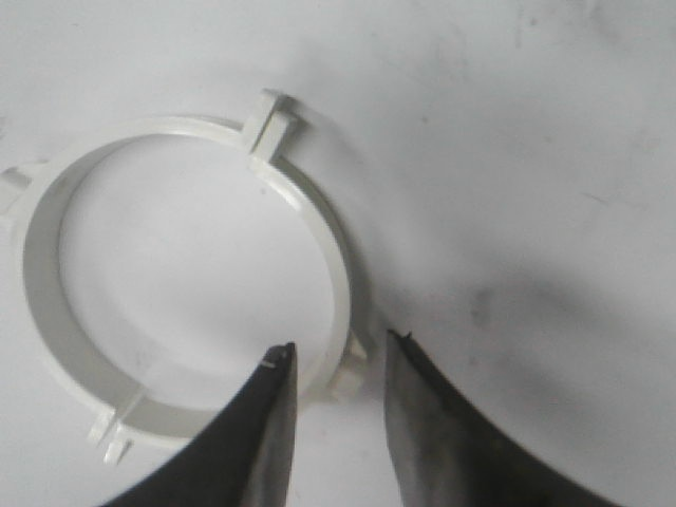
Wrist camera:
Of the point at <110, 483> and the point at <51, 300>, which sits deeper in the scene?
The point at <110, 483> is the farther one.

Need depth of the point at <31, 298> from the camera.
Roughly 19.0 cm from the viewpoint.

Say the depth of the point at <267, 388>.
9.2 cm.

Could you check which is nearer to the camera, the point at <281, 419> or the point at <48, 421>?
The nearer one is the point at <281, 419>.

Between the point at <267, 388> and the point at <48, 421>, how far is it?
About 18.1 cm, straight-line.

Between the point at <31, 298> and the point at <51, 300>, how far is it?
It's about 0.8 cm.

